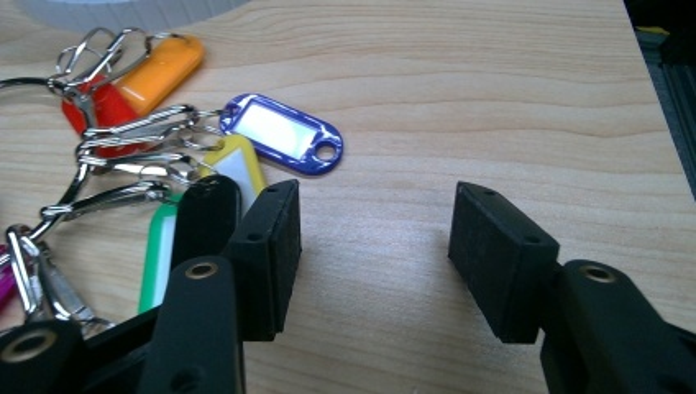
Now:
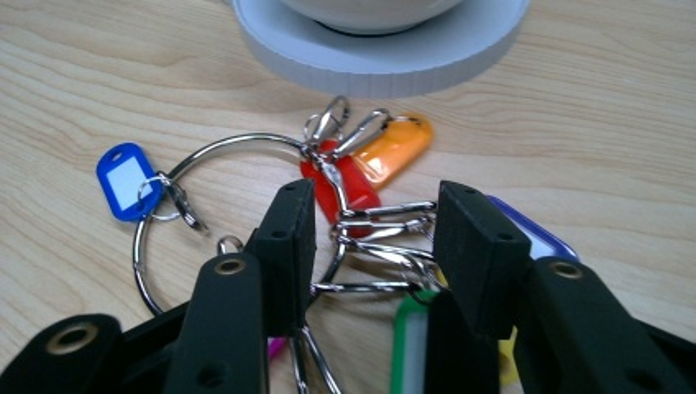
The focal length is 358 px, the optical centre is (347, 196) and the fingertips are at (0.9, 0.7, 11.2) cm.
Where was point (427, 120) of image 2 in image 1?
[200, 40]
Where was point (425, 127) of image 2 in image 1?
[195, 44]
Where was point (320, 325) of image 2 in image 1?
[71, 254]
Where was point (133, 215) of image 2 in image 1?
out of view
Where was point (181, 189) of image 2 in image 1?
out of view
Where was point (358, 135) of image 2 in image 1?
[120, 62]
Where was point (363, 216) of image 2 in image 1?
[110, 134]
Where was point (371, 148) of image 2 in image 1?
[136, 74]
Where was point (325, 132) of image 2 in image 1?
[81, 65]
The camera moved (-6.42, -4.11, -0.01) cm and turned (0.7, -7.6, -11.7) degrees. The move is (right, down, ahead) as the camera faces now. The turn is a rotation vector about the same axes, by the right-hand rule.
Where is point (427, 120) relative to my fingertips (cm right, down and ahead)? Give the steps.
Match in image 1: (200, 40)
Lens distortion: small
With the camera's turn undone = (200, 40) rotated by (-0.7, 7.6, 11.7) degrees = (285, 30)
Disparity in x = 285 − 427 = -142 px
Pixels from centre = 285 − 347 = -62 px
Depth = (focal length × move right − pixels from centre × move ahead) ÷ disparity = (358 × (-6.42) − (-62) × (-0.01)) ÷ (-142) = (-2298.36 − 0.62) ÷ (-142) = -2298.98 ÷ (-142) = 16.2 cm
Right of the camera = (x − centre x) × depth ÷ focal length = (427 − 347) × 16.2 ÷ 358 = 3.6 cm
Down from the camera = (y − centre y) × depth ÷ focal length = (120 − 196) × 16.2 ÷ 358 = -3.4 cm
Offset = (right, down, depth) − fingertips = (3.6, -3.4, 16.2) − (0.9, 0.7, 11.2) = (2.7, -4.1, 5.0) cm
Between the fingers? no
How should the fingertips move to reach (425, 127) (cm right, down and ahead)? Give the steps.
Match in image 1: (195, 44)
Lens distortion: small
With the camera's turn undone = (195, 44) rotated by (-0.7, 7.6, 11.7) degrees = (280, 33)
Disparity in x = 280 − 425 = -145 px
Pixels from centre = 280 − 347 = -67 px
Depth = (focal length × move right − pixels from centre × move ahead) ÷ disparity = (358 × (-6.42) − (-67) × (-0.01)) ÷ (-145) = (-2298.36 − 0.67) ÷ (-145) = -2299.03 ÷ (-145) = 15.9 cm
Right of the camera = (x − centre x) × depth ÷ focal length = (425 − 347) × 15.9 ÷ 358 = 3.5 cm
Down from the camera = (y − centre y) × depth ÷ focal length = (127 − 196) × 15.9 ÷ 358 = -3.1 cm
Offset = (right, down, depth) − fingertips = (3.5, -3.1, 15.9) − (0.9, 0.7, 11.2) = (2.6, -3.8, 4.7) cm
Between the fingers? no
